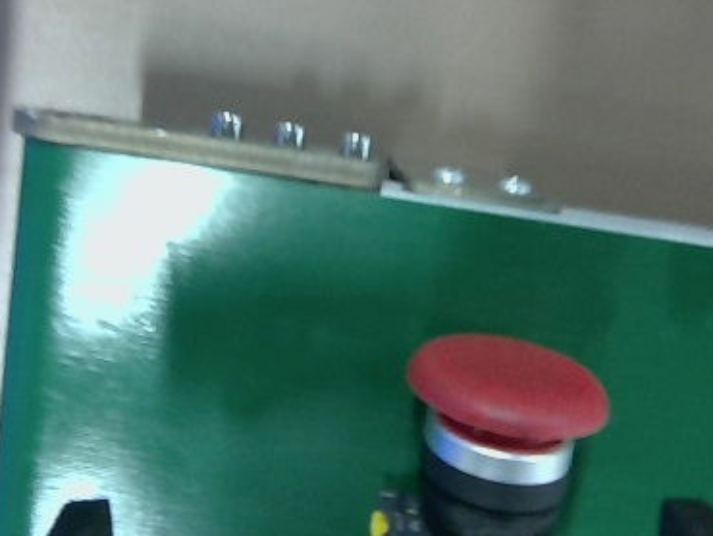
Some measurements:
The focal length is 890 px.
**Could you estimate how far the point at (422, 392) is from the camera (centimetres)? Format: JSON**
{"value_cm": 19.4}

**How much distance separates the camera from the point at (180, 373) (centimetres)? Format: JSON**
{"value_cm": 20.0}

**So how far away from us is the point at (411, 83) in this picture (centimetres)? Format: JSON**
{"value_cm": 25.1}

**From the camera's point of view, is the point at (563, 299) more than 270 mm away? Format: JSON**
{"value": false}

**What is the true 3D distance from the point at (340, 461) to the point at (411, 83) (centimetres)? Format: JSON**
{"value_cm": 10.8}

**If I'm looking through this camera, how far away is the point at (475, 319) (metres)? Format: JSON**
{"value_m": 0.198}

